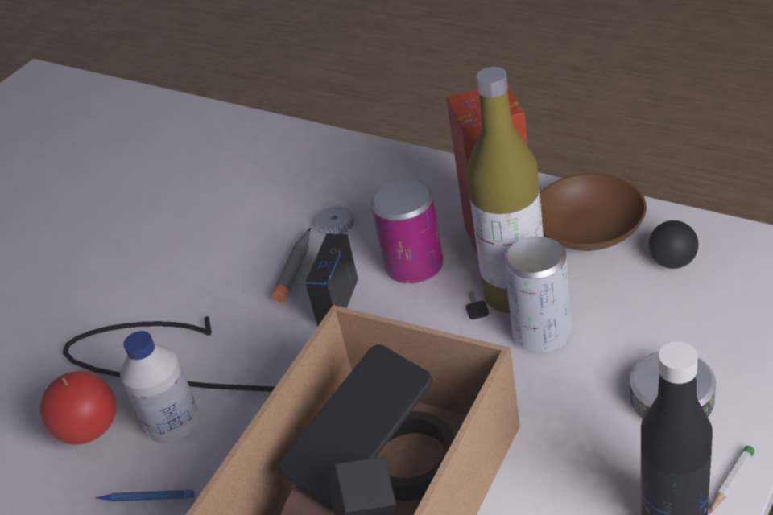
Where along the depth axis is the surface at (x=488, y=302), counting from the camera? (Unit: feet) No need to be exact.
4

Need depth of the surface at (x=508, y=88) from the camera. (Unit: feet) No need to be exact.
4

The pen at (x=148, y=496) is how far from the camera? (Unit: feet) No need to be exact.
4

